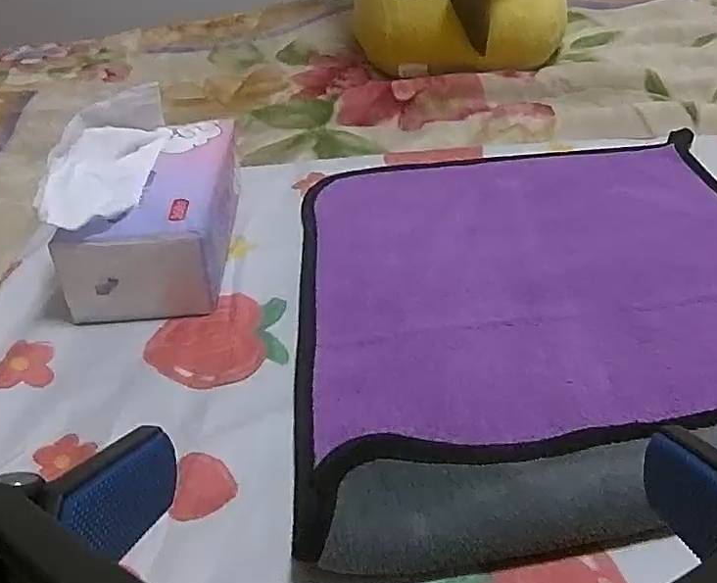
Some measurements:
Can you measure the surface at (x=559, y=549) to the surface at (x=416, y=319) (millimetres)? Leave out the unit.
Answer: 158
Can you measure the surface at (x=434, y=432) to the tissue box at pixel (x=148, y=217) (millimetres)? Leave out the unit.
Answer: 197
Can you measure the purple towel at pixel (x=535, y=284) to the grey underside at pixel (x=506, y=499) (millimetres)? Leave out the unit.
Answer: 165
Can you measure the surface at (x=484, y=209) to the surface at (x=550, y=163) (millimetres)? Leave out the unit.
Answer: 87
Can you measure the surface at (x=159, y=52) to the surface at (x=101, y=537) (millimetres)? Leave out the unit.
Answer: 893
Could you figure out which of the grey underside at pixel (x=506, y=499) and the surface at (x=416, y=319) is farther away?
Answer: surface at (x=416, y=319)
